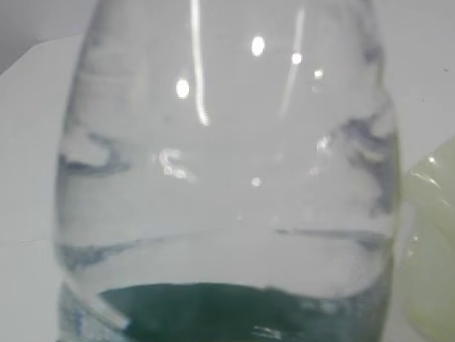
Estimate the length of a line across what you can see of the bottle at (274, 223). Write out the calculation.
Real size ≈ 21.7 cm
Opposite edges: (55, 223), (395, 223)
Size in pixels = 395 - 55 = 340 px
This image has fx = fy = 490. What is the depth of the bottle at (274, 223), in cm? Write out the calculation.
Depth = focal length · real size / size in pixels = 490 · 21.7 / 340 = 31.3 cm
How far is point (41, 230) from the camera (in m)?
0.336
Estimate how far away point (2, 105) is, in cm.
58.0
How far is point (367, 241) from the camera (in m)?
0.280
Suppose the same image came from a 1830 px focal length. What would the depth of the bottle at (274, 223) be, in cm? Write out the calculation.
Depth = focal length · real size / size in pixels = 1830 · 21.7 / 340 = 116.8 cm
